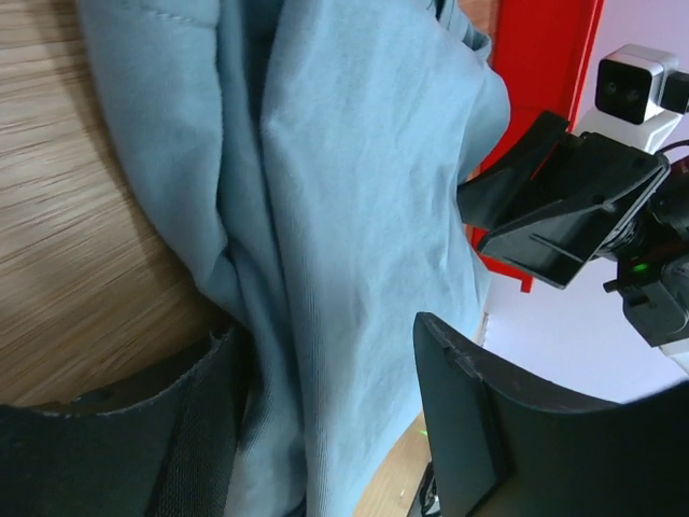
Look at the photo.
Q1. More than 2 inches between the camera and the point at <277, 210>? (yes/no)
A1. yes

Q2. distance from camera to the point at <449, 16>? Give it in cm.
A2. About 23.5 centimetres from the camera.

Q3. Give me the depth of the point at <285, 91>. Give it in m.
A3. Roughly 0.099 metres from the viewpoint.

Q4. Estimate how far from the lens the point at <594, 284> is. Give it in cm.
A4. Approximately 75.3 centimetres.

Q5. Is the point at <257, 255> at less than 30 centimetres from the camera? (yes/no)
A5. yes

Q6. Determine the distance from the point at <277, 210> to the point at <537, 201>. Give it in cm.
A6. Around 27.2 centimetres, point to point.

